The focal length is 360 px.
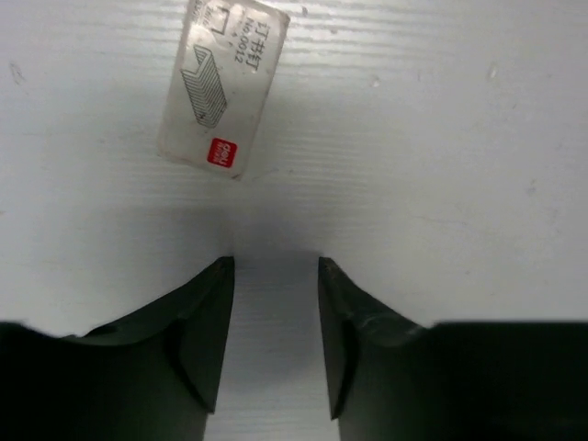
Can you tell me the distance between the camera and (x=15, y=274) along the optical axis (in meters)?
0.14

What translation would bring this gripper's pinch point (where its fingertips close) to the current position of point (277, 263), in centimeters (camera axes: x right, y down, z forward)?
(0.1, 0.0, 0.3)

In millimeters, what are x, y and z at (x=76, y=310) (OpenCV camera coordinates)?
(-90, 37, 153)

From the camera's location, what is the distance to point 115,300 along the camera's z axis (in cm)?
15.3

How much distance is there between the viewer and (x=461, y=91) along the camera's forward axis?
13.4 centimetres

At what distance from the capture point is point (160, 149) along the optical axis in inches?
5.19

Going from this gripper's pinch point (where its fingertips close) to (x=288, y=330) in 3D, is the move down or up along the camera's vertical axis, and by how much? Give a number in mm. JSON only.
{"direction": "down", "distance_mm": 32}

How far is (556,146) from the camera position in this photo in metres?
0.14

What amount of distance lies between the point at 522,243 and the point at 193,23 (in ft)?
0.53

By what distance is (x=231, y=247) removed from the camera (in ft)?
0.49

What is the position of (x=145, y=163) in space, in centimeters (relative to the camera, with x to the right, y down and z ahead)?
(-5.3, -2.2, 13.4)

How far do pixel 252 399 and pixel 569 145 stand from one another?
18.1 centimetres

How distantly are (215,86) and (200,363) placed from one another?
0.09m

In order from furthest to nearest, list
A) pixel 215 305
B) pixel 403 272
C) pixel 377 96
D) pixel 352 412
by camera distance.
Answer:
pixel 403 272, pixel 377 96, pixel 215 305, pixel 352 412

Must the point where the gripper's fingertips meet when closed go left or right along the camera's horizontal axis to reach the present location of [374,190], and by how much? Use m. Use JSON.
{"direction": "right", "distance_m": 0.040}

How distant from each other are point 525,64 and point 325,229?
97 millimetres

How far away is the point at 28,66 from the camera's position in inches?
4.69

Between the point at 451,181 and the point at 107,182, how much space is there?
135mm

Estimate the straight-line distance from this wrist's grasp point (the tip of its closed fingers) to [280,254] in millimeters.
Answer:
5

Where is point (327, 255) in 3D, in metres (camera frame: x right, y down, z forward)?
(0.017, 0.014, 0.154)

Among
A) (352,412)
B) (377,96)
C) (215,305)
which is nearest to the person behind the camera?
(352,412)

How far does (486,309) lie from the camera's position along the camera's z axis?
0.17 meters

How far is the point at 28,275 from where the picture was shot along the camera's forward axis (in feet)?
0.48

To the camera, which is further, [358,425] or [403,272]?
[403,272]

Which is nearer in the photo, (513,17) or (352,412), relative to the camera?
(352,412)
